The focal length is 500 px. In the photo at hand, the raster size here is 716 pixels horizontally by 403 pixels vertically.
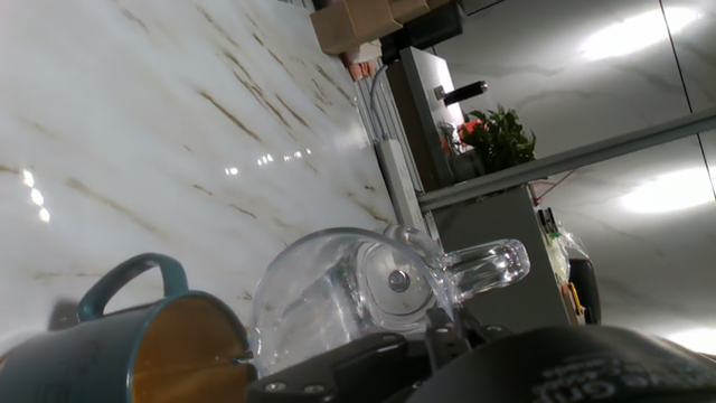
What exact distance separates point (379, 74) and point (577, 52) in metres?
2.762

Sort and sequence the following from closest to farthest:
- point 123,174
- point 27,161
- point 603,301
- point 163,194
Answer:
point 27,161
point 123,174
point 163,194
point 603,301

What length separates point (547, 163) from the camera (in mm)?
879

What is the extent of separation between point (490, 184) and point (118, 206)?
69.5cm

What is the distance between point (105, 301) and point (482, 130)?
7.015ft

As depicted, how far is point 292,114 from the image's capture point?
625mm

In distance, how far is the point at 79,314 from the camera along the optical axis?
26.8 cm

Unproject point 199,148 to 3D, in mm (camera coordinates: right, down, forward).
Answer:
(-144, -48, 442)

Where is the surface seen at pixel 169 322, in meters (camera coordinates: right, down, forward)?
(-0.098, 0.060, 0.255)

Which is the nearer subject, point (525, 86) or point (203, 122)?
point (203, 122)

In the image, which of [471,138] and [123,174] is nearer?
[123,174]

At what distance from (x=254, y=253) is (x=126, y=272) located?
20.6cm

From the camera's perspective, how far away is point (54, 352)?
224 millimetres

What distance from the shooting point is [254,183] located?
1.648 ft

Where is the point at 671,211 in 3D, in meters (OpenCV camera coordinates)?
(1.849, 0.043, 3.064)

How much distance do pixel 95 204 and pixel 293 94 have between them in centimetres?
35.5

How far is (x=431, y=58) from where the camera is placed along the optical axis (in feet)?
8.372

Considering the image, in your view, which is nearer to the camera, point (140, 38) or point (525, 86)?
point (140, 38)

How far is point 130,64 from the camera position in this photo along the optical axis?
0.394m

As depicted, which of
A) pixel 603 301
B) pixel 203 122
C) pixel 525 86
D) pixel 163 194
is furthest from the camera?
pixel 525 86

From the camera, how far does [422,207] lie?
0.965 metres

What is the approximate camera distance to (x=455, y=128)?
8.369ft

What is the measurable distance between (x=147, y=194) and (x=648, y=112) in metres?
3.466
